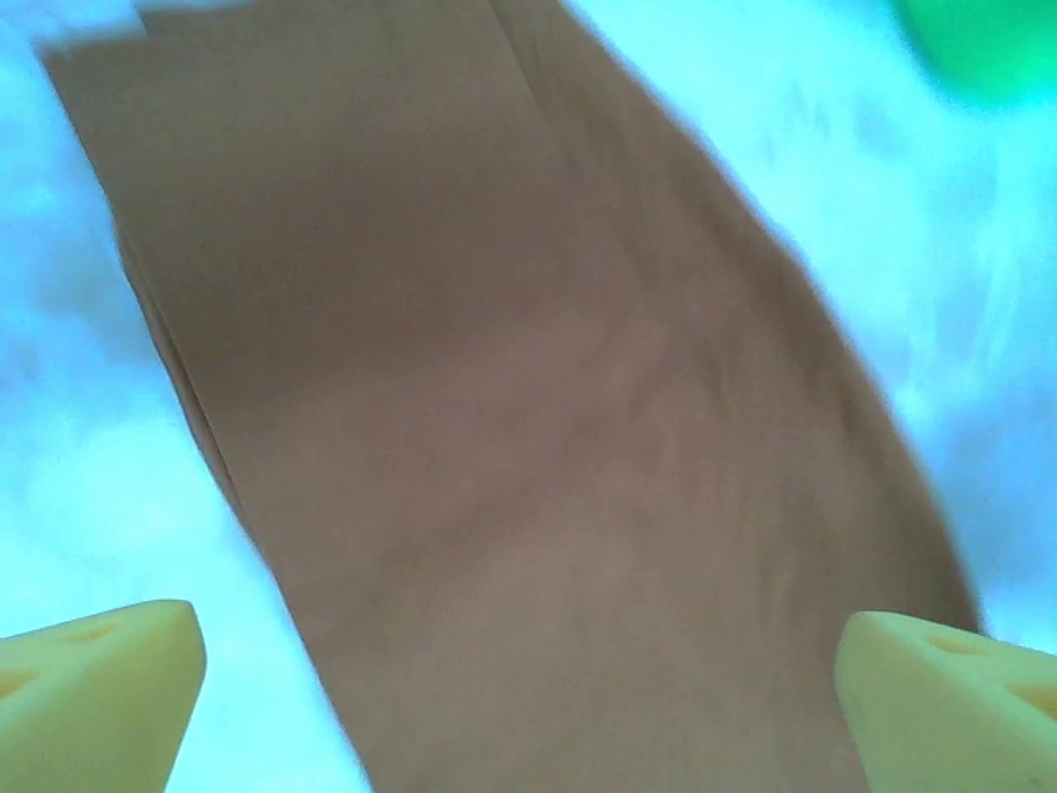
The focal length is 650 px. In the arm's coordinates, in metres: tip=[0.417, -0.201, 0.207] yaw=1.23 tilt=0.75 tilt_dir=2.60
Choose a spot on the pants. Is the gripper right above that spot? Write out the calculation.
Pants: pixel (496, 413)
Going straight down, the gripper lands at: (441, 606)
Error right in the image ≈ 0.021 m
Error up in the image ≈ 0.083 m
Image right, in the arm's axes = (cos(yaw), sin(yaw)) = (cos(1.23), sin(1.23)) = (0.334, 0.942)
Image up, in the arm's axes = (-sin(yaw), cos(yaw)) = (-0.942, 0.334)
Move = error right × image right + error up × image up = 0.021 × (0.334, 0.942) + 0.083 × (-0.942, 0.334) = (-0.071, 0.048) m
New position = tip + move = (0.417, -0.201) + (-0.071, 0.048) = (0.346, -0.153) m
Distance to move = √((-0.071)² + 0.048²) = 0.086 m
Lined up (within 0.02 m)? 0.086 ≥ 0.02, so no
